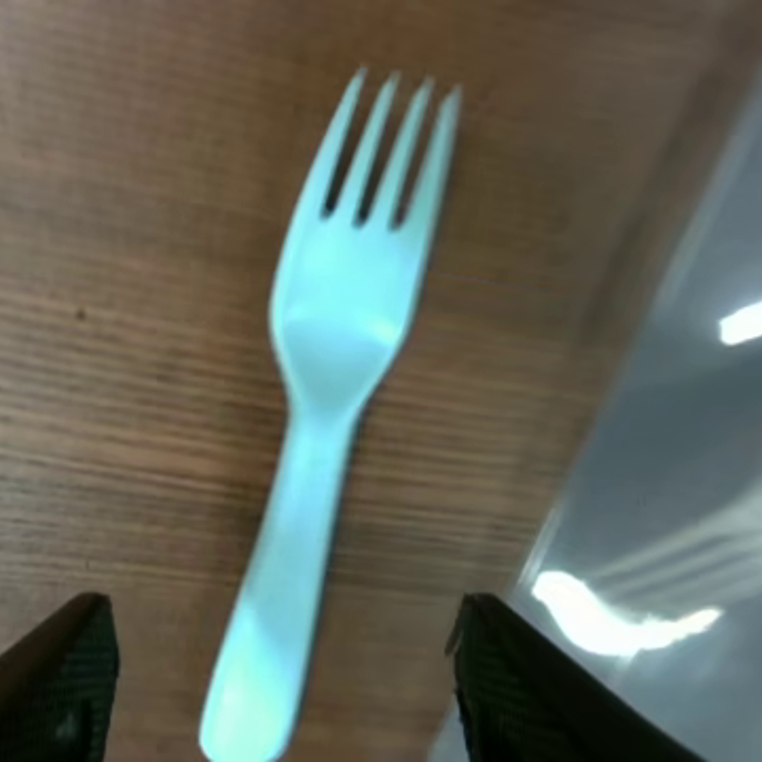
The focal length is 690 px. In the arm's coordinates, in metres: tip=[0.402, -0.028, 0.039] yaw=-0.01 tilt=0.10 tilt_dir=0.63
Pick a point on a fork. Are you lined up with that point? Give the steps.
Fork: at (356, 252)
Going straight down, the gripper lands at: (271, 467)
Error right in the image ≈ 0.015 m
Error up in the image ≈ 0.042 m
Image right, in the arm's axes = (cos(yaw), sin(yaw)) = (cos(-0.01), sin(-0.01)) = (1.000, -0.010)
Image up, in the arm's axes = (-sin(yaw), cos(yaw)) = (0.010, 1.000)
Move = error right × image right + error up × image up = 0.015 × (1.000, -0.010) + 0.042 × (0.010, 1.000) = (0.015, 0.042) m
Goal = tip + move = (0.402, -0.028) + (0.015, 0.042) = (0.417, 0.014) m
Length of the move = √(0.015² + 0.042²) = 0.045 m
Lined up (within 0.02 m)? 0.045 ≥ 0.02, so no
